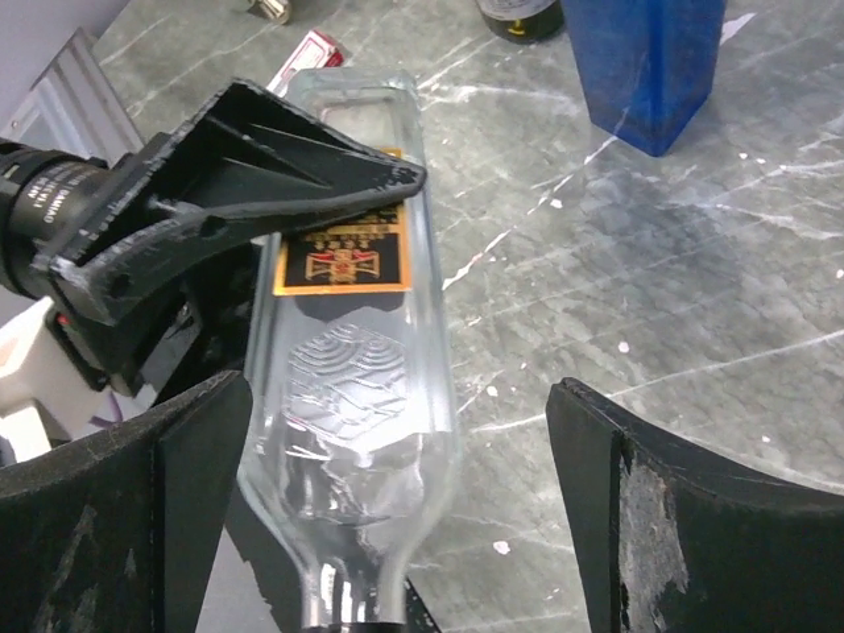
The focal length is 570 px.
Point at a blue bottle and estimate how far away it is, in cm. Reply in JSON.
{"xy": [642, 40], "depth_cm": 26.6}
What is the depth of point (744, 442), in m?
0.346
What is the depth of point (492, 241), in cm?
42.6
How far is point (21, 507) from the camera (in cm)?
6.5
